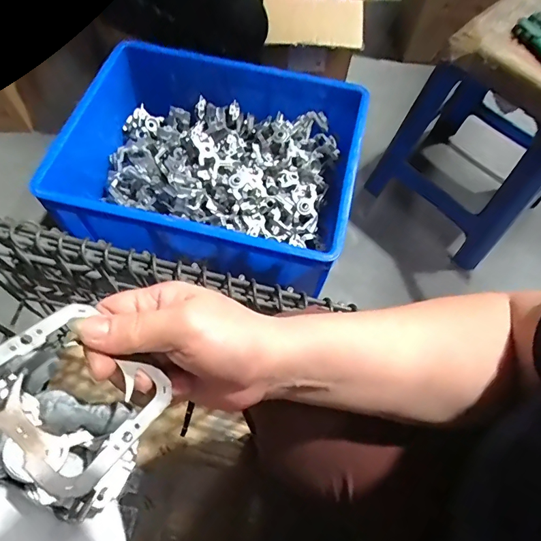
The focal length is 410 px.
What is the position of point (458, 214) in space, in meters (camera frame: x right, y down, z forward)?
(0.409, -0.122, 0.892)

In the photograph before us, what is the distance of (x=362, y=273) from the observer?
3.129 feet

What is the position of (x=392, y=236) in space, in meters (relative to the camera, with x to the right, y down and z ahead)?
(0.319, -0.088, 1.075)

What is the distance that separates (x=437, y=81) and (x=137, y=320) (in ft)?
2.242

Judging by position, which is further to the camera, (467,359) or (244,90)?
(244,90)

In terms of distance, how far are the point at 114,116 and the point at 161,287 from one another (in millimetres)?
762

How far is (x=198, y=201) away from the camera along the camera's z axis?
0.763m

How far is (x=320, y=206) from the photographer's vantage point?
0.788m

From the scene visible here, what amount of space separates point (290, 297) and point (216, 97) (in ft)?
2.242

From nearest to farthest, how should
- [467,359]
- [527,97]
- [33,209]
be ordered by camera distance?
[467,359]
[527,97]
[33,209]

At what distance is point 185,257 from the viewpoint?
747 millimetres

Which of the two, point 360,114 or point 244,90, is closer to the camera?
point 360,114

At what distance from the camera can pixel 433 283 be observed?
966 mm

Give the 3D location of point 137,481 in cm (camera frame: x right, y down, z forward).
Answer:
(-20.3, 32.3, 62.8)

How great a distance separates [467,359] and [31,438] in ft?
0.815

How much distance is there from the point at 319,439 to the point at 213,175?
1.934 feet

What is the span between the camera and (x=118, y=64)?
832 mm

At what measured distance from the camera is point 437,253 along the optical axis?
3.351 ft

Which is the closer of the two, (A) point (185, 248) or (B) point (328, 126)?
(A) point (185, 248)

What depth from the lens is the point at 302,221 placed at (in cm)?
80.5

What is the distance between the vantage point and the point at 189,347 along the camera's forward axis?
0.682 feet

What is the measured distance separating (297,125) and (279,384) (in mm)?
702

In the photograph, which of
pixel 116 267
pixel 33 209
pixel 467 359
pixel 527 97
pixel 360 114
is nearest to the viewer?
pixel 467 359
